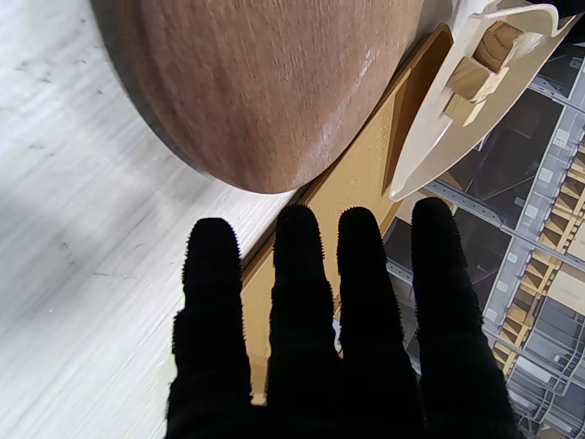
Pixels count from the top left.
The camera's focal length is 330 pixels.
**How far from the camera would you say pixel (466, 227) is, in m? No need to be exact.**
about 0.58 meters

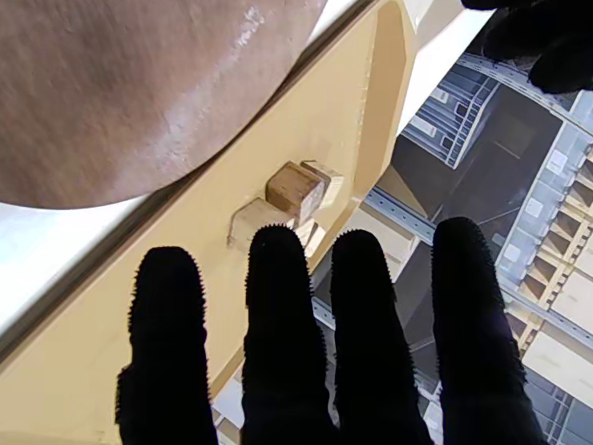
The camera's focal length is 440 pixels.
**How far from the camera would you say pixel (589, 162) is, in m? No need to be exact.**
about 0.59 meters

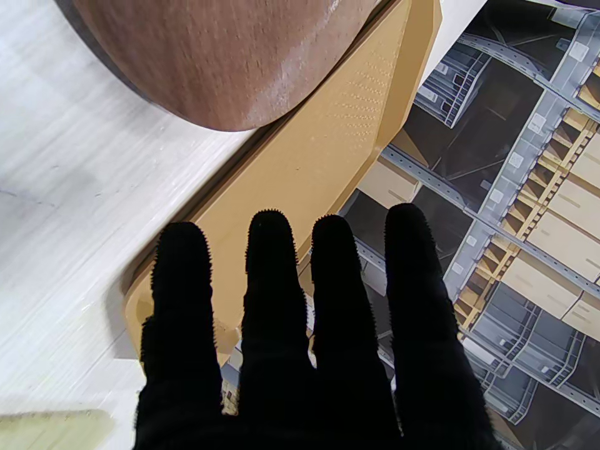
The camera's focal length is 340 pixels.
**How far from the camera would you say pixel (530, 310) is, in m? No need to be exact.**
about 0.55 meters

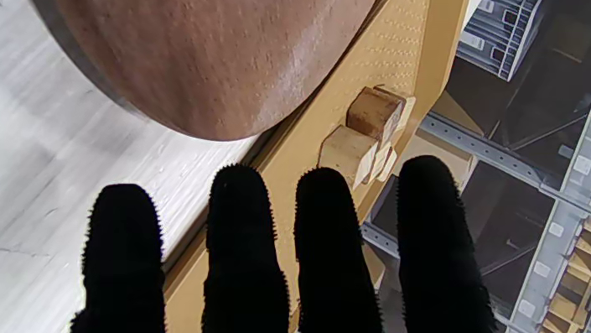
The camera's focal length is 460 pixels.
**How far from the camera would you say pixel (172, 98) is, in m? No need to be exact.**
about 0.14 meters

